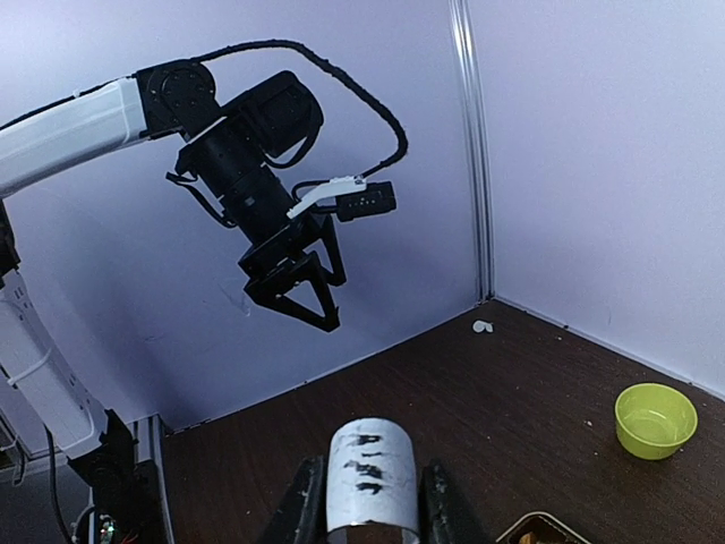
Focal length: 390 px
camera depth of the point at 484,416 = 0.491 m
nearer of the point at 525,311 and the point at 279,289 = The point at 279,289
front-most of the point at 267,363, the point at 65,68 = The point at 65,68
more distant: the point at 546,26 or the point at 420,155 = The point at 420,155
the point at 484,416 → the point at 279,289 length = 0.350 m
